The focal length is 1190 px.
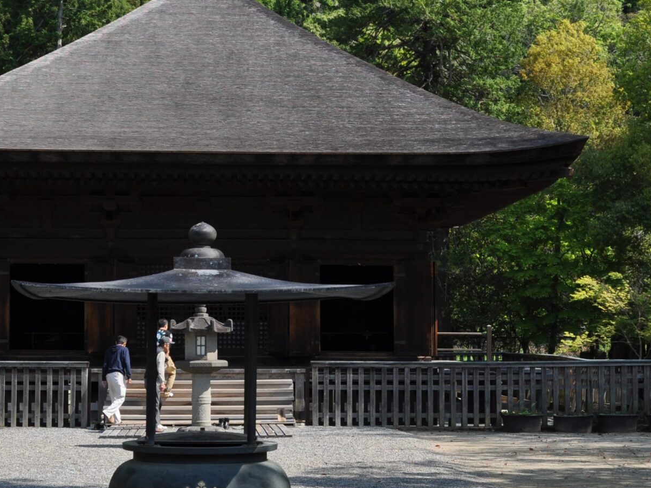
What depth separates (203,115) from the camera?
21.7 meters

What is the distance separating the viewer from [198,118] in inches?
847

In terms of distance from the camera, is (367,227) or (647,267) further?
(647,267)

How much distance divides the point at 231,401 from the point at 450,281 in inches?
878

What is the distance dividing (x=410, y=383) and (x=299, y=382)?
182 centimetres

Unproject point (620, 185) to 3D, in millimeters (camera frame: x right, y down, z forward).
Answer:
(8231, -1636, 34609)

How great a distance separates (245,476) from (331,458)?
795cm

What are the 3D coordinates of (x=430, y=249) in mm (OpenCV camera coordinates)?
(1939, 112, 22684)

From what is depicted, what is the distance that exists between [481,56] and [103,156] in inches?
864

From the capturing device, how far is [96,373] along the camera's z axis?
20.5m

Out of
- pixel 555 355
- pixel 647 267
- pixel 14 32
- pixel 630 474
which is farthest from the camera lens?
pixel 14 32

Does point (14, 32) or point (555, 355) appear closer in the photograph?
point (555, 355)

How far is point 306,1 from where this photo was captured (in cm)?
5143

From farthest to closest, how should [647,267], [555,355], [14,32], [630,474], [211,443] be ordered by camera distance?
[14,32]
[647,267]
[555,355]
[630,474]
[211,443]

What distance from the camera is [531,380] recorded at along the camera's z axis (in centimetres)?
2021

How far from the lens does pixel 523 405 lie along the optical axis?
2021 cm

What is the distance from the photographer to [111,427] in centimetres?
1820

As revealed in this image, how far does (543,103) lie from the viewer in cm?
4351

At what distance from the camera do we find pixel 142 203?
2107 centimetres

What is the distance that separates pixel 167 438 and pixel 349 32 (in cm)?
3218

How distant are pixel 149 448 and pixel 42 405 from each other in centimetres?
1301

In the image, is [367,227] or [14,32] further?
[14,32]

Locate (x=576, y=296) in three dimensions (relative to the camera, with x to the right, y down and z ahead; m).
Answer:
(6.84, 1.45, 33.64)
